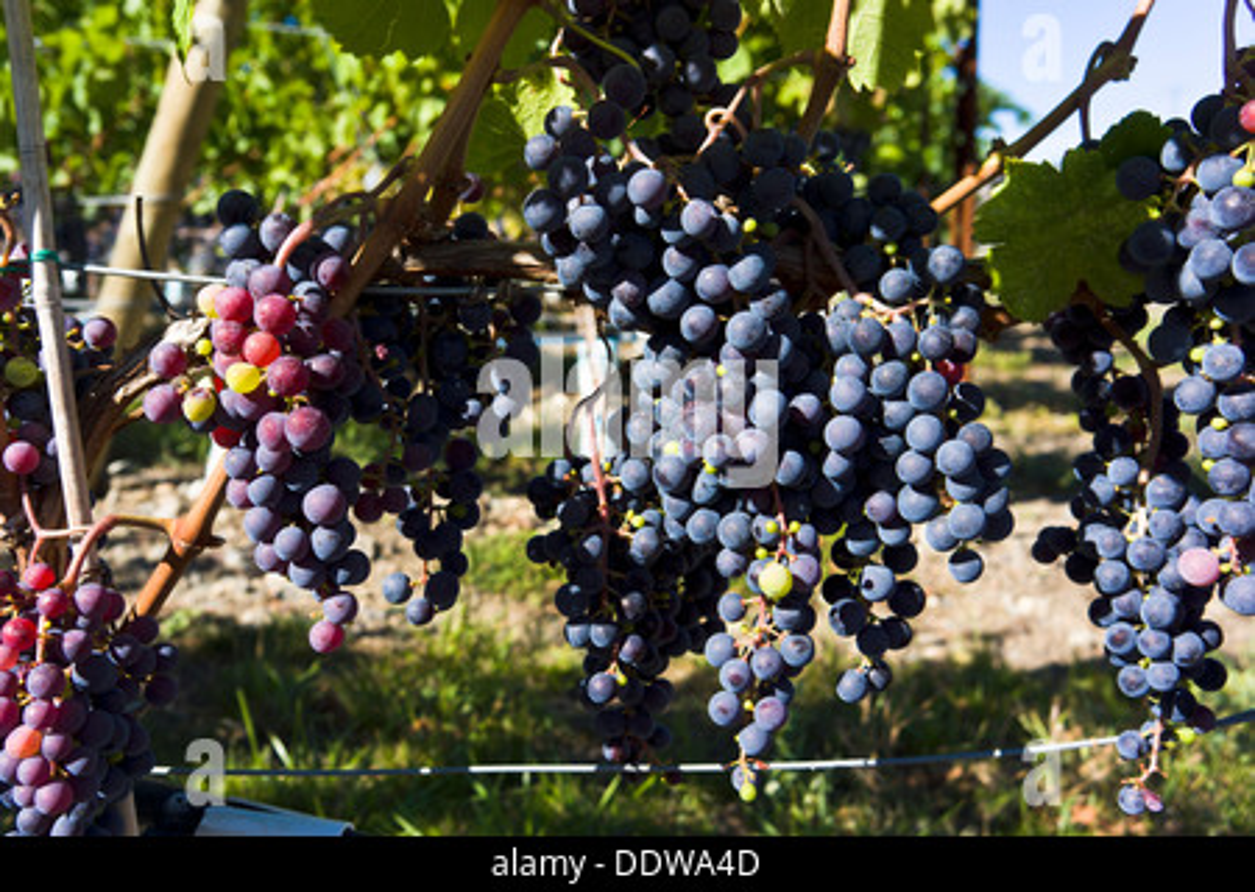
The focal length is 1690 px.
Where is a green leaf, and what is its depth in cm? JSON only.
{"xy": [1058, 235], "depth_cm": 80.7}
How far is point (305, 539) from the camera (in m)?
0.79
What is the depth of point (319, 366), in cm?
75.9
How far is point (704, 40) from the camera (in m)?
0.80
